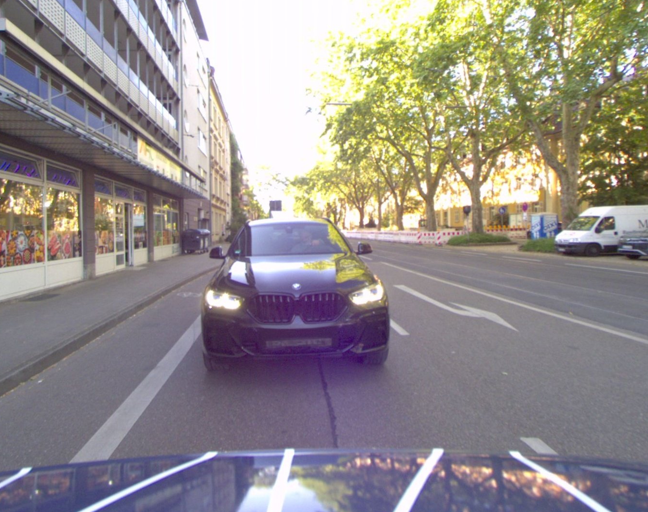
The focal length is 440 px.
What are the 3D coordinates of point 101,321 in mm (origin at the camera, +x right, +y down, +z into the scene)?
(-3881, 1122, 7366)

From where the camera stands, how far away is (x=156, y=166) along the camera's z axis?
45.5 ft

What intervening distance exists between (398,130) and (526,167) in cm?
1981

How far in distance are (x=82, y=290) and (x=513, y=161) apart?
1983 inches

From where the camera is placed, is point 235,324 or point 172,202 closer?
point 235,324

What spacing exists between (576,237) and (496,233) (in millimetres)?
21264

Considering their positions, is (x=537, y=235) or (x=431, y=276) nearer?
(x=431, y=276)

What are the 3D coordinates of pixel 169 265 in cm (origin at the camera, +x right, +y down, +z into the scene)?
(-645, 36, 1771)

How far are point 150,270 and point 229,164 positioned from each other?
3912 cm

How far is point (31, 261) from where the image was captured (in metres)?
8.90

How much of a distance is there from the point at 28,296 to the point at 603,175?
37591 mm

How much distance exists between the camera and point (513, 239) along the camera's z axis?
4086 centimetres

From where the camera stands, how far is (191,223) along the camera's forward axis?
87.1ft

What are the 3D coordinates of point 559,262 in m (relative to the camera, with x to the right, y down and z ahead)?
(9.88, 0.18, 19.60)

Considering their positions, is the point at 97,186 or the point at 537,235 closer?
the point at 97,186

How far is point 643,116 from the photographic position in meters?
29.3

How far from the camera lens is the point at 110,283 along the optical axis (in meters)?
11.9

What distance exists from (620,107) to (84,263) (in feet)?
116

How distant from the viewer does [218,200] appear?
40.7 metres

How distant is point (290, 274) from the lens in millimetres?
4917

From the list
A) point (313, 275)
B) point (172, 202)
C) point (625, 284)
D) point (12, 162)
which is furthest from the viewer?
point (172, 202)

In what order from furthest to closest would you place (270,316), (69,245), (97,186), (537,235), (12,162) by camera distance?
(537,235)
(97,186)
(69,245)
(12,162)
(270,316)

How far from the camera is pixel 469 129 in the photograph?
1377 inches
